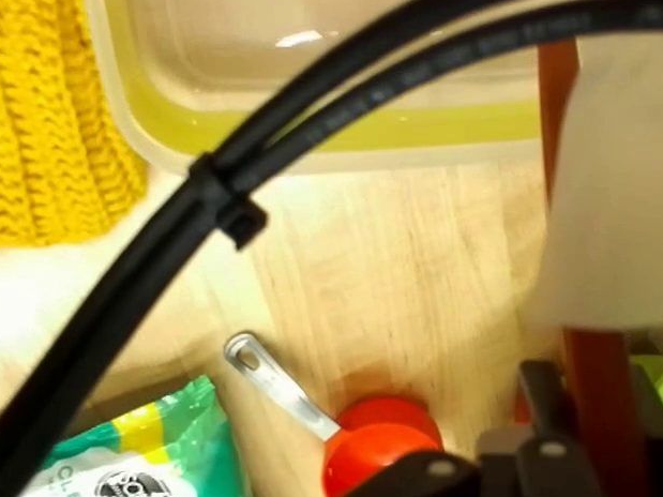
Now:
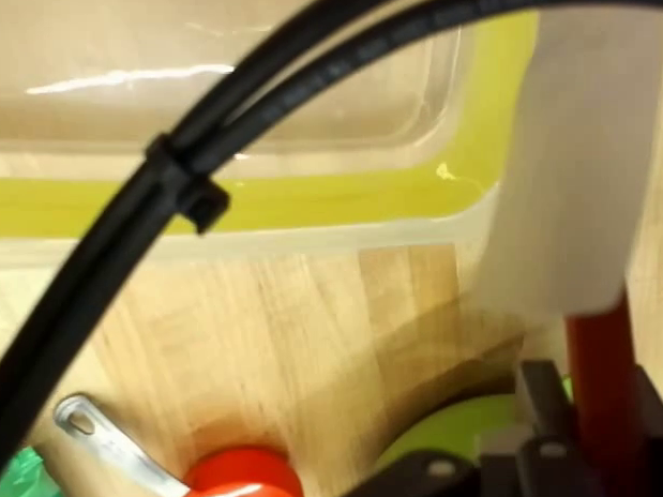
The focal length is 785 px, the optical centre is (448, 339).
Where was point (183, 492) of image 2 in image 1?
[333, 433]
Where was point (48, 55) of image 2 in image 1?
[240, 11]
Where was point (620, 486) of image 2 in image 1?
on the gripper
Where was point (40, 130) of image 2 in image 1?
[229, 80]
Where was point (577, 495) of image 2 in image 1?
on the gripper
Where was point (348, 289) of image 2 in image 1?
[491, 242]
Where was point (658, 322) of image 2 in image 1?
out of view
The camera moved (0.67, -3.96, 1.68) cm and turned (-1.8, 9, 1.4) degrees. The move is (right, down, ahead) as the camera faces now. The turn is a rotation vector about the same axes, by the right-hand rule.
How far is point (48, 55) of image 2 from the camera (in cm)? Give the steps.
Match in image 1: (240, 11)
Lens distortion: small
With the camera's turn undone = (240, 11) rotated by (1.8, -9, -1.4) degrees = (88, -31)
Shift in y = -31 - 55 = -86 px
Pixels from centre = -31 - 339 = -370 px
Depth = (focal length * move down - pixels from centre * move ahead) / shift = (785 * (-3.96) - (-370) * 1.68) / (-86) = (-3108.6 - (-621.6)) / (-86) = -2487 / (-86) = 28.9 cm
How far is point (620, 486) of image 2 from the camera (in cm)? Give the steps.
Match in image 1: it moves with the camera, so can't triangulate
Depth: about 13.3 cm
